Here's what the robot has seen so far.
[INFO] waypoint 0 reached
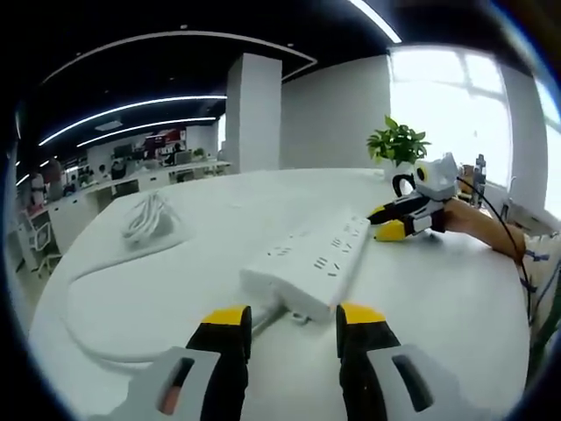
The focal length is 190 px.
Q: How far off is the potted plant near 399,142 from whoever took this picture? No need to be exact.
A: 745 millimeters.
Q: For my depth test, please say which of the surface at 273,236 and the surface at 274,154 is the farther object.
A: The surface at 274,154.
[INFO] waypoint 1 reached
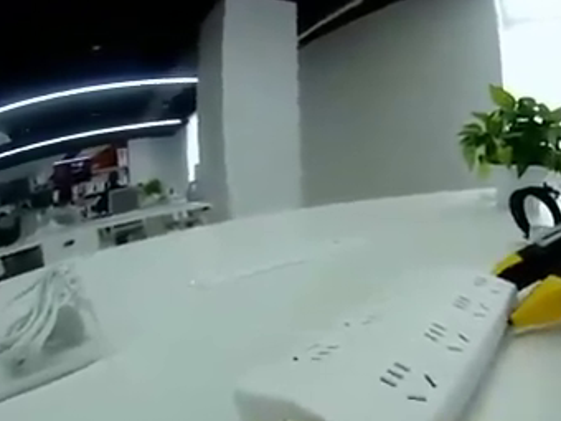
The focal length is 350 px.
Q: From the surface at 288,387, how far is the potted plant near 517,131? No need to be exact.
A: 912 millimeters.
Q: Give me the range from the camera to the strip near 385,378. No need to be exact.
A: 112 millimeters.
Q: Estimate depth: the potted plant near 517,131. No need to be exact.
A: 740 millimeters.
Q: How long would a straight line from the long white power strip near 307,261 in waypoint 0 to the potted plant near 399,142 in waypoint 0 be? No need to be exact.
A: 892 millimeters.
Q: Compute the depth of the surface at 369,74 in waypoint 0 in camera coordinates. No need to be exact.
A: 1816 millimeters.
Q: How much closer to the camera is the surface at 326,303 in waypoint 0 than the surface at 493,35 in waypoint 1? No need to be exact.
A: 1785 millimeters.
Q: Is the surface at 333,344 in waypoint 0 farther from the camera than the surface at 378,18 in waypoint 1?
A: No.
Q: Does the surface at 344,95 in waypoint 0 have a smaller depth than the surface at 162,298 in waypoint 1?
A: No.
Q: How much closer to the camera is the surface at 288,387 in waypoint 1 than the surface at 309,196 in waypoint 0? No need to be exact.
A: 381 millimeters.
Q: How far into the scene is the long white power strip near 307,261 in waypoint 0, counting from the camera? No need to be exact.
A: 167 millimeters.
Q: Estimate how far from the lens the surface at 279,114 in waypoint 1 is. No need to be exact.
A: 2841 millimeters.
